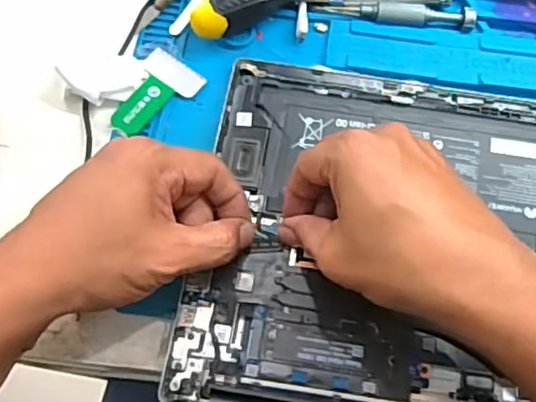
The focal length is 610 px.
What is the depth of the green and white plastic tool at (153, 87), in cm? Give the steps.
Edges: (172, 55), (117, 134)
Actual size across the line of sight ≈ 6.6 cm
Apparent size = √((172 - 117)² + (134 - 55)²) = 96 px
Distance from the camera = focal length × actual size / apparent size = 610 × 6.6 / 96 = 41.9 cm
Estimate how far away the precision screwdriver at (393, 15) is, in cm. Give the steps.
Edges: (312, 4), (477, 22)
Actual size across the line of sight ≈ 12.1 cm
Apparent size = √((477 - 312)² + (22 - 4)²) = 166 px
Distance from the camera = focal length × actual size / apparent size = 610 × 12.1 / 166 = 44.5 cm
